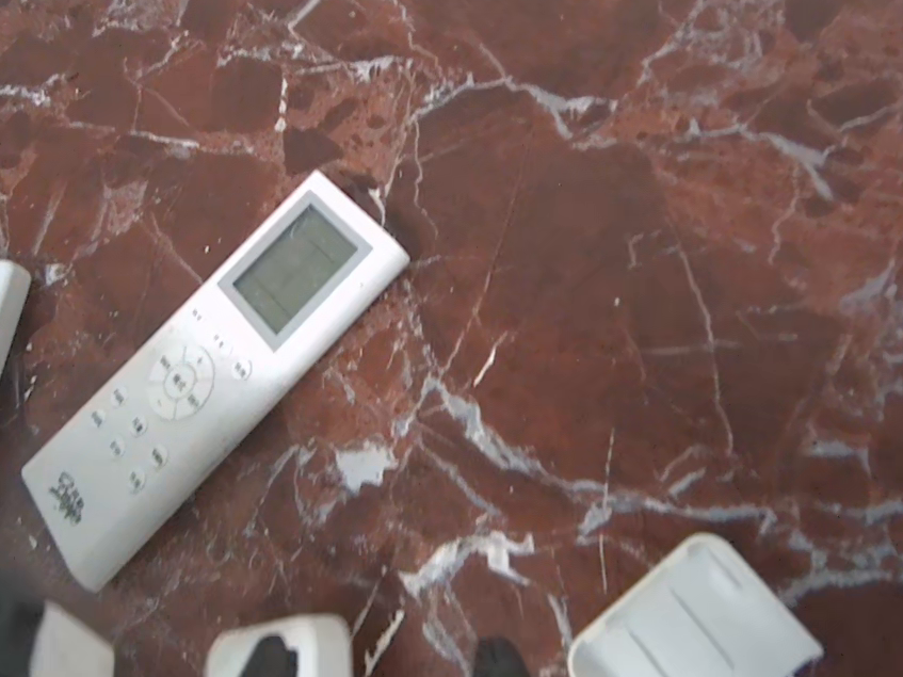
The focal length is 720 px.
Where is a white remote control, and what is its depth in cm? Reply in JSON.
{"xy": [269, 312], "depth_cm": 26.4}
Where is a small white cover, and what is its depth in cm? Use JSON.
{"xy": [695, 645], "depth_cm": 19.1}
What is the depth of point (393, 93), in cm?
31.1
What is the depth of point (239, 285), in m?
0.272
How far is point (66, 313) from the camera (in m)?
0.314
